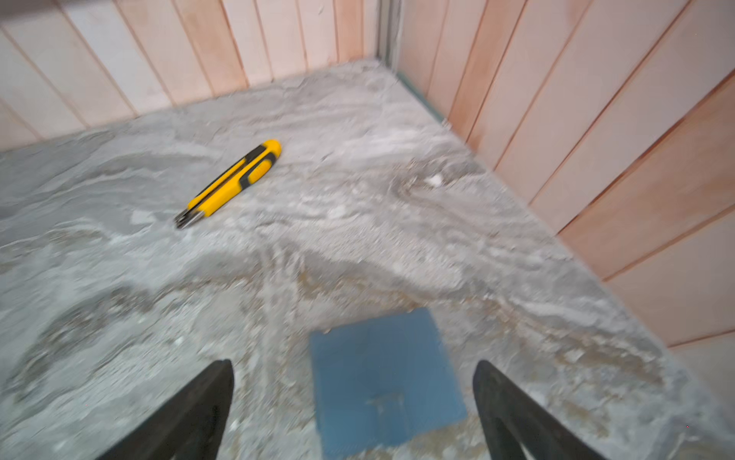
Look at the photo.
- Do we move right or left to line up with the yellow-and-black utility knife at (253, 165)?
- left
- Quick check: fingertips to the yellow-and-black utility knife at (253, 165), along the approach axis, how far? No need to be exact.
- about 26 centimeters
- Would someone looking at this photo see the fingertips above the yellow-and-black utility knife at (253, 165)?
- no
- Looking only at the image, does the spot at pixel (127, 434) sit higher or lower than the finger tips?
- lower
